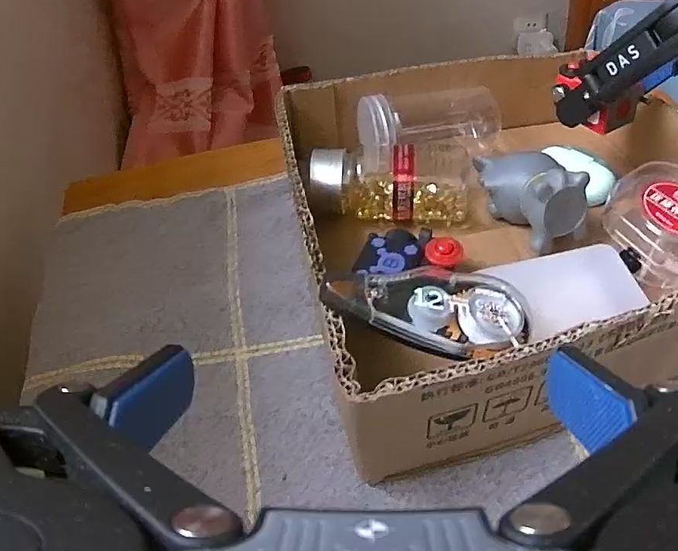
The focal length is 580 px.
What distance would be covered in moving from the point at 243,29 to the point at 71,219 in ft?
1.716

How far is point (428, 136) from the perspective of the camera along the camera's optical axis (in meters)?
0.373

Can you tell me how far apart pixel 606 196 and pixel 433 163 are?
0.111 meters

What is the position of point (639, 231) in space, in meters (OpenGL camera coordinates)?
(0.157, 0.020, -0.271)

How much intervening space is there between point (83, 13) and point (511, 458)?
724mm

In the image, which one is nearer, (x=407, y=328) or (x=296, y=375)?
(x=407, y=328)

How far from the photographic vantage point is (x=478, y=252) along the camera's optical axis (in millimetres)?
317

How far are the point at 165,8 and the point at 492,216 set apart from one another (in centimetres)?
63.8

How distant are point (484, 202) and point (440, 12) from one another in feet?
3.099

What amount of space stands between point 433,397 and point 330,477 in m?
0.080

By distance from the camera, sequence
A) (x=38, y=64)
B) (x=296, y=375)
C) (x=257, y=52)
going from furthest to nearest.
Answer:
(x=257, y=52), (x=38, y=64), (x=296, y=375)

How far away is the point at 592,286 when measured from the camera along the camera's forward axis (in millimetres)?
246

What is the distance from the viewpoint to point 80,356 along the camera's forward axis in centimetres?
30.3

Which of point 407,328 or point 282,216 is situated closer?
point 407,328

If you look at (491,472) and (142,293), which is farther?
(142,293)

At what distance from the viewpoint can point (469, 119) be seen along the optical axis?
37.2 cm

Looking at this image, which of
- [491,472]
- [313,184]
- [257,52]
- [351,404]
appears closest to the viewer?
[351,404]

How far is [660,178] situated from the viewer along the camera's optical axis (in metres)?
0.291

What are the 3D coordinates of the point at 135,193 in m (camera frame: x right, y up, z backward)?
(-0.153, 0.059, -0.410)

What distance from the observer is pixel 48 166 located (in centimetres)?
51.8

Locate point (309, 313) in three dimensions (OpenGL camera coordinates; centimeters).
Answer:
(-1.7, -2.1, -32.1)

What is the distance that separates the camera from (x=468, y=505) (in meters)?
0.237

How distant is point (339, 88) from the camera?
1.223 ft
